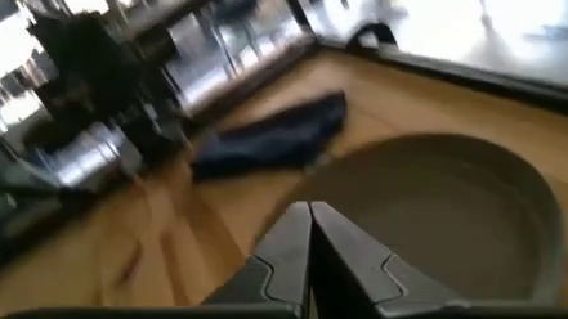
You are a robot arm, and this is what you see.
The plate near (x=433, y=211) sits 38 cm from the camera.
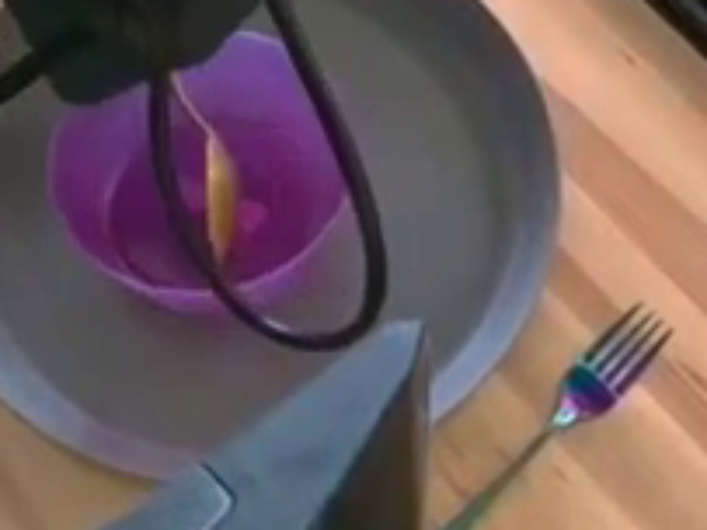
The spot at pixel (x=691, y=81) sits 53 cm from the camera.
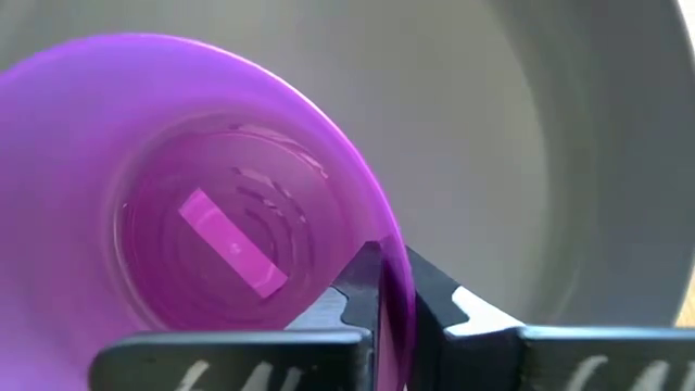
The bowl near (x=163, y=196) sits 12 cm from the camera.
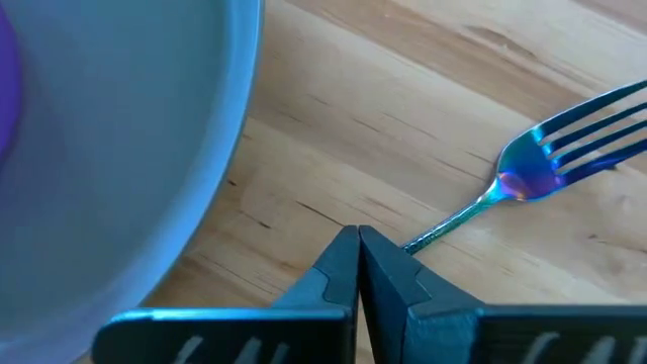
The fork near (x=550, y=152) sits 12 cm from the camera.
